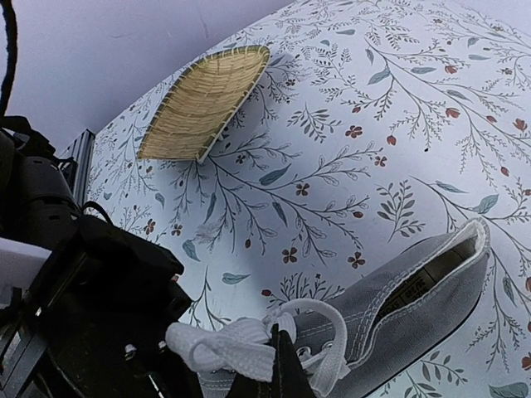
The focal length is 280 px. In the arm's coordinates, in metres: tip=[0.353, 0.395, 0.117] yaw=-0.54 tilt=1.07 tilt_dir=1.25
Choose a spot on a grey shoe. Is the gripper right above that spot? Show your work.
Grey shoe: at (413, 302)
Going straight down, the gripper lands at: (270, 341)
Offset right in the picture ≈ 0.058 m
Offset up in the picture ≈ 0.015 m
Picture right, in the arm's axes = (cos(yaw), sin(yaw)) = (cos(-0.54), sin(-0.54)) = (0.858, -0.514)
Picture up, in the arm's axes = (-sin(yaw), cos(yaw)) = (0.514, 0.858)
Move = offset right × picture right + offset up × picture up = 0.058 × (0.858, -0.514) + 0.015 × (0.514, 0.858) = (0.057, -0.017) m
Target = tip + move = (0.353, 0.395) + (0.057, -0.017) = (0.410, 0.378) m
Length of the move = √(0.057² + (-0.017)²) = 0.059 m
Lined up (within 0.02 m)? 0.059 ≥ 0.02, so no
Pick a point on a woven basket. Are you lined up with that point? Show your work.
Woven basket: at (207, 94)
Going straight down, the gripper lands at: (270, 341)
Offset right in the picture ≈ -0.130 m
Offset up in the picture ≈ 0.337 m
Picture right, in the arm's axes = (cos(yaw), sin(yaw)) = (cos(-0.54), sin(-0.54)) = (0.858, -0.514)
Picture up, in the arm's axes = (-sin(yaw), cos(yaw)) = (0.514, 0.858)
Move = offset right × picture right + offset up × picture up = -0.130 × (0.858, -0.514) + 0.337 × (0.514, 0.858) = (0.062, 0.356) m
Target = tip + move = (0.353, 0.395) + (0.062, 0.356) = (0.415, 0.751) m
Length of the move = √(0.062² + 0.356²) = 0.361 m
Lined up (within 0.02 m)? 0.361 ≥ 0.02, so no
